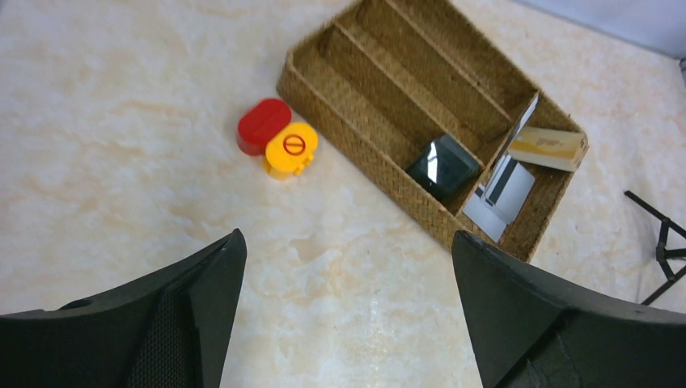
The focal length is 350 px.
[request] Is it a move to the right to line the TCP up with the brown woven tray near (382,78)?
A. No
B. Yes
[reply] B
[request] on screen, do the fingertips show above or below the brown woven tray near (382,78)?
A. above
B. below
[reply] B
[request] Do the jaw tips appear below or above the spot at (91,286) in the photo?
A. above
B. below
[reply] A
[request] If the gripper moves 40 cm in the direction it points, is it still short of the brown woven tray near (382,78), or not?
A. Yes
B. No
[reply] B
